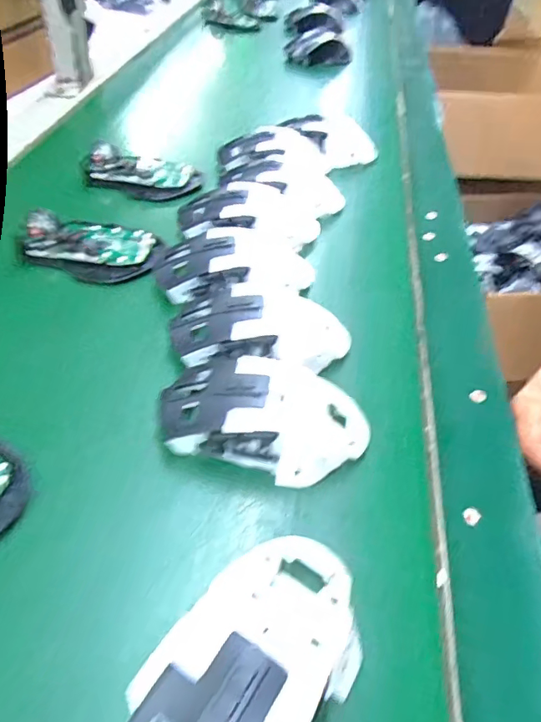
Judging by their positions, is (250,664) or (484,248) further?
(484,248)

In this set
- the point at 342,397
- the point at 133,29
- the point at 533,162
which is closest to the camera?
the point at 342,397

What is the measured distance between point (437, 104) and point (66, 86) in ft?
1.60

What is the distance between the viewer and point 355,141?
0.55 metres

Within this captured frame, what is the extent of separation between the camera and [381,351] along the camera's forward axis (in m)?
0.34

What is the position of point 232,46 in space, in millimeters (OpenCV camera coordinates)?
(-70, -577, 919)

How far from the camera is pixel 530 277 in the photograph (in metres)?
1.03

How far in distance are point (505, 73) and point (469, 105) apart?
540mm

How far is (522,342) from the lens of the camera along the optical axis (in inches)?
38.32

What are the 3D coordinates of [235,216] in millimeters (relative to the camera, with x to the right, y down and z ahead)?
(-28, -115, 397)

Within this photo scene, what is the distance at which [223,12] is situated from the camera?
3.058 feet

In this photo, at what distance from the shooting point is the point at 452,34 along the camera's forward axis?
1.62 m

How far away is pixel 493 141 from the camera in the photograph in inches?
44.67

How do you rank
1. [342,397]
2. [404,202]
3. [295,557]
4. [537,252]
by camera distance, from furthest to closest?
1. [537,252]
2. [404,202]
3. [342,397]
4. [295,557]

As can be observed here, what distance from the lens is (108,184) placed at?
478 millimetres

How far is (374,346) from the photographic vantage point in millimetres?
346

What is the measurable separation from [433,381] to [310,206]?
0.682ft

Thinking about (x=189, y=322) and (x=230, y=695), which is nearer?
(x=230, y=695)

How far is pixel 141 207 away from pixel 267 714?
42.2cm

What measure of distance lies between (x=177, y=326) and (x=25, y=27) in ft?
1.74

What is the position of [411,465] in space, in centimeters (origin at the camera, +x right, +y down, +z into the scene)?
(8.1, 6.0, 28.7)

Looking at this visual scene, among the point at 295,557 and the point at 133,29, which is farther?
the point at 133,29

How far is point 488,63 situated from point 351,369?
1.52 meters
